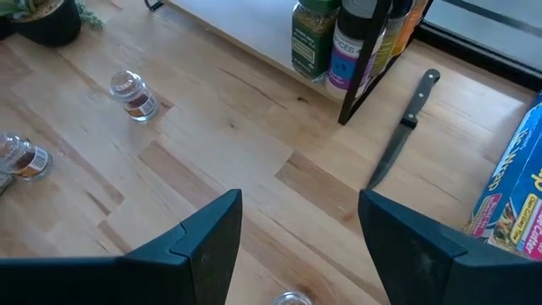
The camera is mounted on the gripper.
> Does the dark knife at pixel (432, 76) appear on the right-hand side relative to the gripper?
Yes
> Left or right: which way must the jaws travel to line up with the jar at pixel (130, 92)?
left
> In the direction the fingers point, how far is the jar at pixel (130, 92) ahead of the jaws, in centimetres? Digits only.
24.6
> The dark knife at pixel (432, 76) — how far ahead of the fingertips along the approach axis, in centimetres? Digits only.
30.3
